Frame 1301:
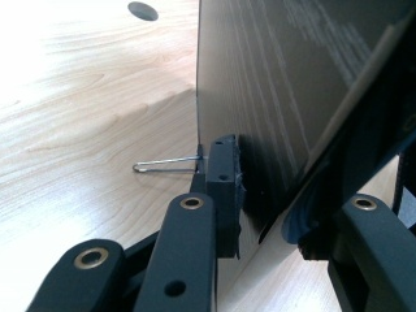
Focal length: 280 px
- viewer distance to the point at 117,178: 295 millimeters.
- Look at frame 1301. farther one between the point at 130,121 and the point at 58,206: The point at 130,121.
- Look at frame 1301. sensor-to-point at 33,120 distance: 297 millimeters.
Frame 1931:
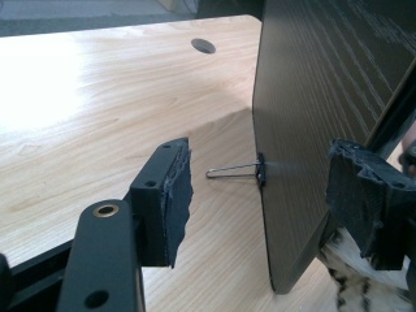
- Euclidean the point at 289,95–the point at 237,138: 173 millimeters.
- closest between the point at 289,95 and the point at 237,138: The point at 289,95.
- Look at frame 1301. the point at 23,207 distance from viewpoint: 251 millimeters.
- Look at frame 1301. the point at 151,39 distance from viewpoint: 442 millimeters.
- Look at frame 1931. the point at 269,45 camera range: 334 millimeters.
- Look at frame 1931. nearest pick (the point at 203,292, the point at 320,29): The point at 320,29.
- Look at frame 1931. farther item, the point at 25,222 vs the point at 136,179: The point at 25,222.
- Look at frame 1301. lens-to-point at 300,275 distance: 310 millimeters.
